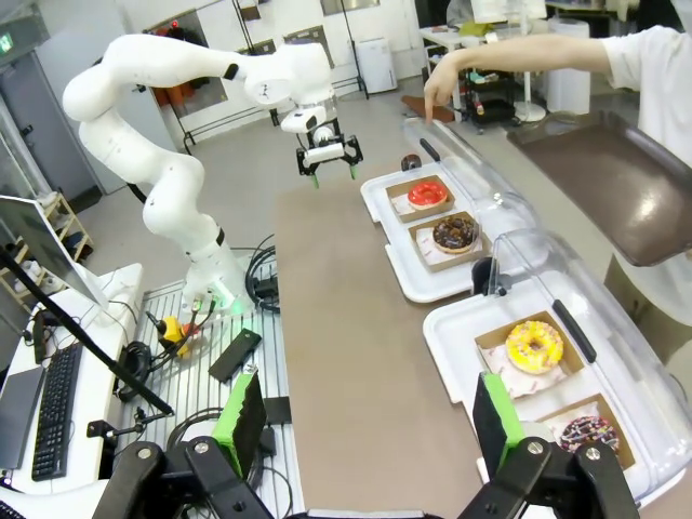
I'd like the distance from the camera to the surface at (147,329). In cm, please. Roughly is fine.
~106cm
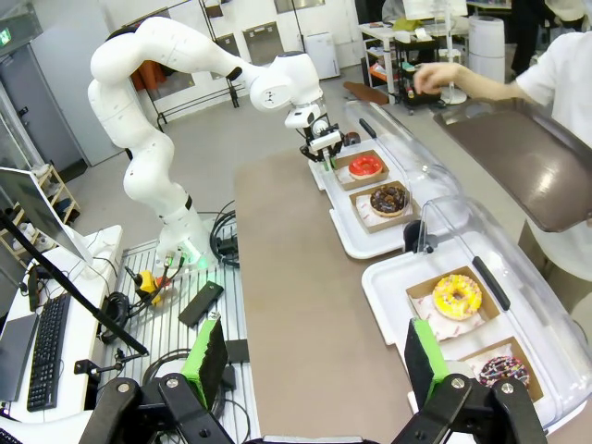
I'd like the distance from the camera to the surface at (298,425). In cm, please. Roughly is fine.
~50cm
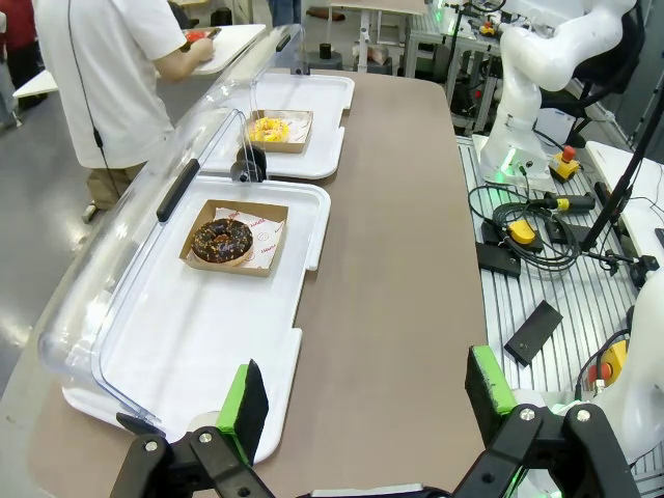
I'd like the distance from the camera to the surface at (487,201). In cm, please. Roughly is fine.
~89cm
